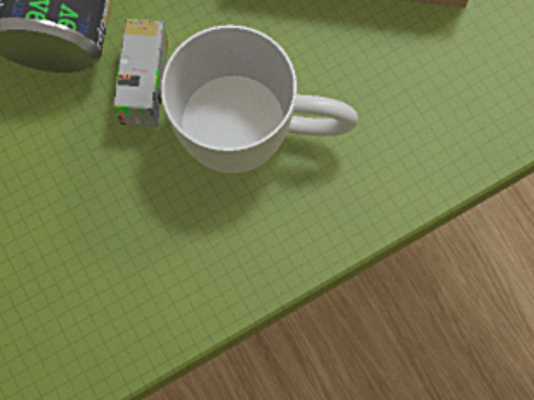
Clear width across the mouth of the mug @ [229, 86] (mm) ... 68 mm
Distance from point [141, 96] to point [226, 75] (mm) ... 57 mm
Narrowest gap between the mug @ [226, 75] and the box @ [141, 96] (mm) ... 9 mm
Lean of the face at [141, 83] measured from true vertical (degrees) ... 90°
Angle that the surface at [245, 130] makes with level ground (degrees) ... 0°
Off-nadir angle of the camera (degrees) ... 16°
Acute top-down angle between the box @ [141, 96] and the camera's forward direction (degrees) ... 6°
